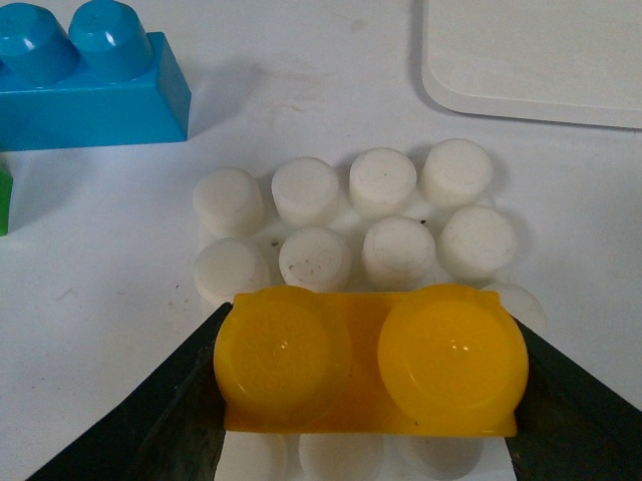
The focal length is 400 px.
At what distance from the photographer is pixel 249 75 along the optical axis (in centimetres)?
21.4

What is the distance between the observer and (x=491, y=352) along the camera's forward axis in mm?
68

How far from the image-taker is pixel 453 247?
0.491 feet

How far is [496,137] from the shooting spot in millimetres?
197

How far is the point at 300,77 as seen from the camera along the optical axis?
0.700 feet

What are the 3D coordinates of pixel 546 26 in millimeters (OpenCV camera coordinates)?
(114, -110, 199)

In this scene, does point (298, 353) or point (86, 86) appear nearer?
point (298, 353)

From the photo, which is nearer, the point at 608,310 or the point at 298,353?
the point at 298,353

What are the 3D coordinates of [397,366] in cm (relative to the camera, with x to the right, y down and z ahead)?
(1.4, 2.1, 7.0)

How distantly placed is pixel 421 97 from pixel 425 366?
0.17m

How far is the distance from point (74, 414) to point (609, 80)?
0.27 metres

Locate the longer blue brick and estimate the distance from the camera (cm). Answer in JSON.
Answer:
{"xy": [85, 84], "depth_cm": 15.9}

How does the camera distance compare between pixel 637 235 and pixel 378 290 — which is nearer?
pixel 378 290

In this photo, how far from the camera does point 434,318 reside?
71 mm

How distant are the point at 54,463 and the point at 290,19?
0.24 meters

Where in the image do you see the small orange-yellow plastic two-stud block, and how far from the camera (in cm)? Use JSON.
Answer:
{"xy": [370, 362], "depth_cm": 8.3}

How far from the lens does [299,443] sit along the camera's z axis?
0.412ft

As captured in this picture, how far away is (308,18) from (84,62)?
128mm

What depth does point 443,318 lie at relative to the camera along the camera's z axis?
7.1cm
